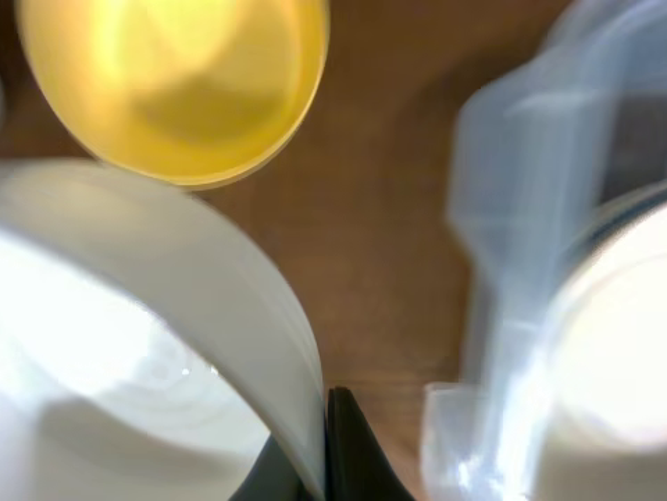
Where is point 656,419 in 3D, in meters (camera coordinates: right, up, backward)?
(0.178, -0.093, -0.249)

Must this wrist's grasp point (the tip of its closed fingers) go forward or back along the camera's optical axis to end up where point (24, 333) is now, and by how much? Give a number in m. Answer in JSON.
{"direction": "forward", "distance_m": 0.030}

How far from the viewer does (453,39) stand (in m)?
0.219

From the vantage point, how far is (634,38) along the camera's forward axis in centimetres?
21.9

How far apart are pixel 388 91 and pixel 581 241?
11.9cm

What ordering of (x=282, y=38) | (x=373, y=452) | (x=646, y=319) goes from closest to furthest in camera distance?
(x=373, y=452) < (x=282, y=38) < (x=646, y=319)

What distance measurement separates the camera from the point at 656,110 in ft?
0.751

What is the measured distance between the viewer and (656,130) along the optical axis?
9.12 inches

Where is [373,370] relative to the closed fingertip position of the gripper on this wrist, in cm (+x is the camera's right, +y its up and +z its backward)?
(2.6, -3.8, -17.5)

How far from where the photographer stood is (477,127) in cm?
23.0

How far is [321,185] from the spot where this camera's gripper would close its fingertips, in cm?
16.0

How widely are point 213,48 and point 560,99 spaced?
174 mm

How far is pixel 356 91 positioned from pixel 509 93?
0.076 metres

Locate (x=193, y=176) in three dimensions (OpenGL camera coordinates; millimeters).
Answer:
(-63, 33, -201)

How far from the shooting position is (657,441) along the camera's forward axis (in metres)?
0.248

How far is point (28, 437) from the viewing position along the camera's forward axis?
12.5 centimetres

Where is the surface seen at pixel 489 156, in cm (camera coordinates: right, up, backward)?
(8.1, 4.9, -23.4)

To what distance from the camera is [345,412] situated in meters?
0.080

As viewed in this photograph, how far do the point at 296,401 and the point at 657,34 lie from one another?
251 millimetres

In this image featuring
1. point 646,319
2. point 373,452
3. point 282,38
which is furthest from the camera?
point 646,319

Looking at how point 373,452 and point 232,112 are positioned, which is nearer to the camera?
point 373,452

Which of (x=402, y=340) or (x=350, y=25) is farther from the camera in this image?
(x=402, y=340)

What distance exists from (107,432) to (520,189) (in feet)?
0.708

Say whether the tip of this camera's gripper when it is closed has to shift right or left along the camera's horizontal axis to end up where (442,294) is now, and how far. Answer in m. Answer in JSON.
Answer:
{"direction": "right", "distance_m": 0.064}

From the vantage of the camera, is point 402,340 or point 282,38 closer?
point 282,38

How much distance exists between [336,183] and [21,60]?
0.168 meters

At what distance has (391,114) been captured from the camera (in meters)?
0.229
